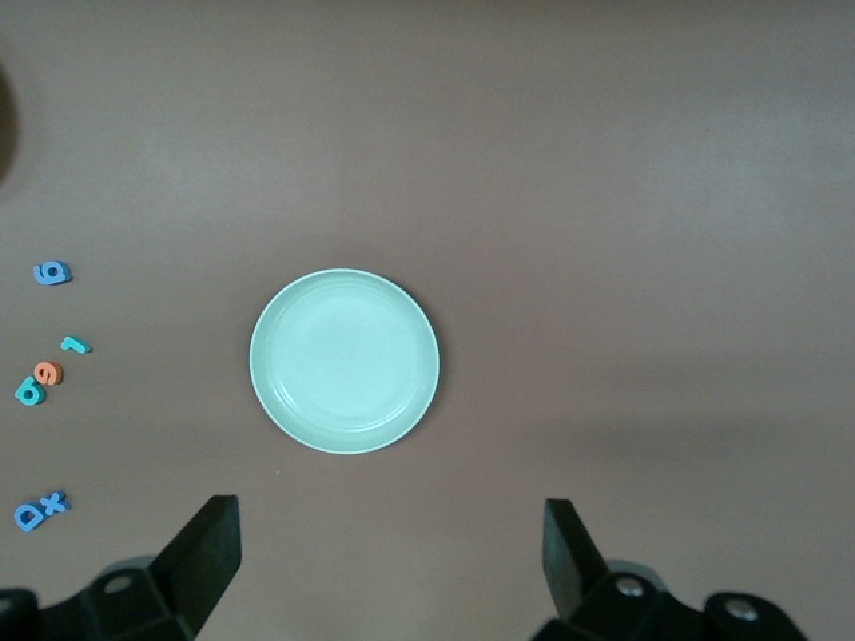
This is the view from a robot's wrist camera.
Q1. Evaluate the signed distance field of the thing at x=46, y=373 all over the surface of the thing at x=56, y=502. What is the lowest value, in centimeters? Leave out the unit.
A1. 13.2

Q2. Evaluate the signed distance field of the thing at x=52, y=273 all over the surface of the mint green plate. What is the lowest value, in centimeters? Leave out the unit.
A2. 21.3

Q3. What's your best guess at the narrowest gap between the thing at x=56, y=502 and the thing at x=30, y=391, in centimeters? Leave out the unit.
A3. 10.7

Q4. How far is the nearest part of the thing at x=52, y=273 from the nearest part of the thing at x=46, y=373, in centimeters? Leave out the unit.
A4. 8.7

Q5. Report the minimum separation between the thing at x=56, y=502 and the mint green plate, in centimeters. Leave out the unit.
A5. 27.3

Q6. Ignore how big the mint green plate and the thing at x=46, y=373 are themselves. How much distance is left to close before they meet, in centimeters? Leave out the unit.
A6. 22.3

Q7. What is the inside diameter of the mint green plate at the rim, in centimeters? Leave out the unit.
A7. 18.9

